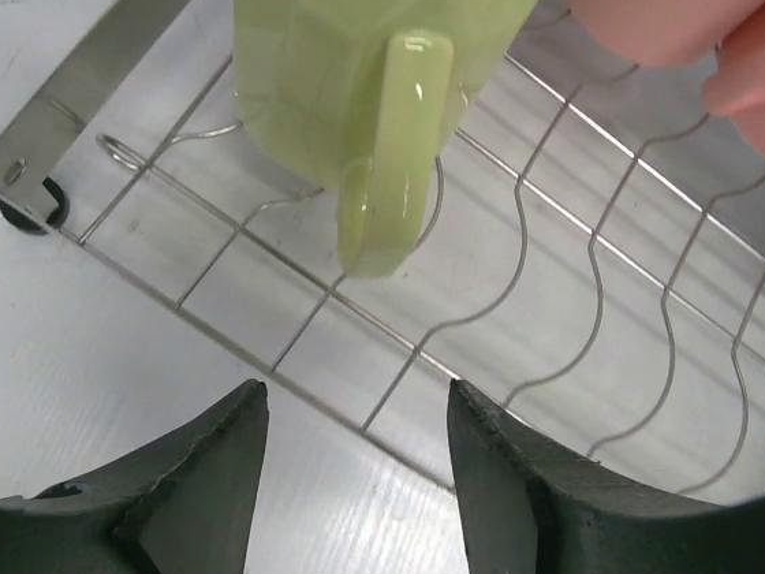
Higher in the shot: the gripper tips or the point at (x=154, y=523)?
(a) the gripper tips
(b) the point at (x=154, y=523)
a

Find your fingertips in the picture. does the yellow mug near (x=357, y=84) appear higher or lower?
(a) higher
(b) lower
a

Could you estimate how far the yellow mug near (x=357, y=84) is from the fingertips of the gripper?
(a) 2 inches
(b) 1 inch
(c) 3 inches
c

